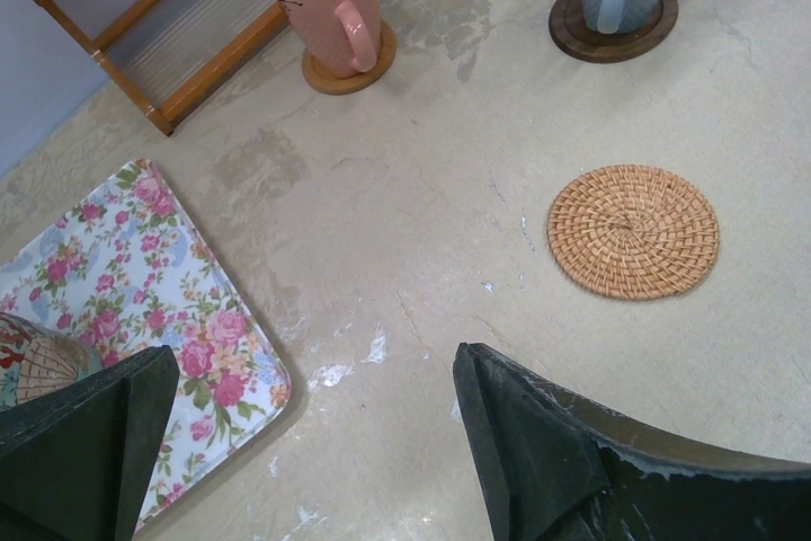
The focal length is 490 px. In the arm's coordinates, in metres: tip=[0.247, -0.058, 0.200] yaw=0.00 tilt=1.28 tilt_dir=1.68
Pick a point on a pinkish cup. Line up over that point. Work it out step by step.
Pinkish cup: at (336, 25)
Going straight down, the gripper lands at: (421, 430)
Error right in the picture ≈ -0.032 m
Error up in the picture ≈ 0.285 m
Picture right, in the arm's axes = (cos(yaw), sin(yaw)) = (cos(0.00), sin(0.00)) = (1.000, 0.000)
Picture up, in the arm's axes = (-sin(yaw), cos(yaw)) = (0.000, 1.000)
Move = error right * picture right + error up * picture up = -0.032 * (1.000, 0.000) + 0.285 * (0.000, 1.000) = (-0.032, 0.285) m
New position = tip + move = (0.247, -0.058) + (-0.032, 0.285) = (0.215, 0.227) m
Distance to move = sqrt((-0.032)^2 + 0.285^2) = 0.287 m
Lined up already (within 0.02 m)? 0.287 >= 0.02, so no
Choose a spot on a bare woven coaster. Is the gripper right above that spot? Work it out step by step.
Bare woven coaster: at (631, 222)
Going straight down, the gripper lands at: (421, 430)
Error right in the picture ≈ 0.147 m
Error up in the picture ≈ 0.124 m
Picture right, in the arm's axes = (cos(yaw), sin(yaw)) = (cos(0.00), sin(0.00)) = (1.000, 0.000)
Picture up, in the arm's axes = (-sin(yaw), cos(yaw)) = (0.000, 1.000)
Move = error right * picture right + error up * picture up = 0.147 * (1.000, 0.000) + 0.124 * (0.000, 1.000) = (0.147, 0.124) m
New position = tip + move = (0.247, -0.058) + (0.147, 0.124) = (0.394, 0.066) m
Distance to move = sqrt(0.147^2 + 0.124^2) = 0.192 m
Lined up (within 0.02 m)? 0.192 >= 0.02, so no
